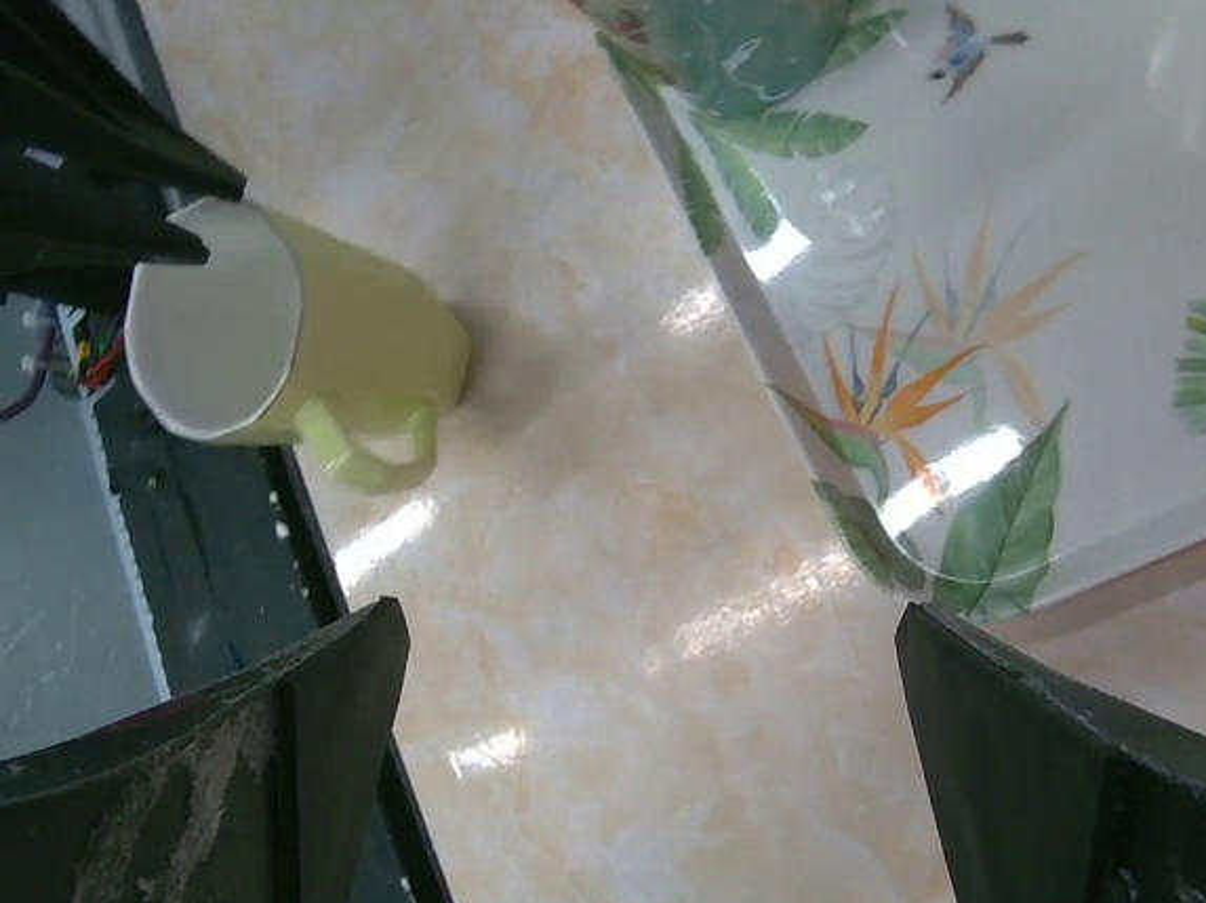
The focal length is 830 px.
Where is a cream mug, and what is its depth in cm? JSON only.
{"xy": [302, 337], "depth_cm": 26.7}
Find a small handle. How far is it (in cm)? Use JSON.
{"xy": [348, 462], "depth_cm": 27.5}
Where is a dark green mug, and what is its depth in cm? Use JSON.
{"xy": [741, 53], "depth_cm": 27.1}
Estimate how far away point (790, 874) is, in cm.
29.7
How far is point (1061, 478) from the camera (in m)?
0.259
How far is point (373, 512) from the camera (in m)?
0.396
